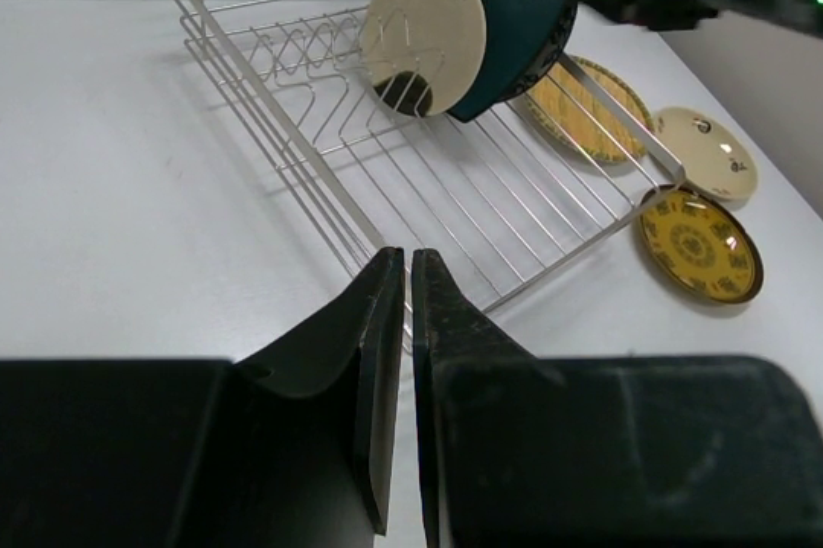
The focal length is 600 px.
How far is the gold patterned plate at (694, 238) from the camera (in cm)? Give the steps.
True span ≈ 13.5 cm
Edges: (658, 203), (753, 298)
Apparent span = √((753 - 658)² + (298 - 203)²) = 134 px
Depth = focal length · true span / apparent span = 600 · 13.5 / 134 = 60.4 cm
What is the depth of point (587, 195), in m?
0.636
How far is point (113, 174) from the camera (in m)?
0.464
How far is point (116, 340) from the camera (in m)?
0.391
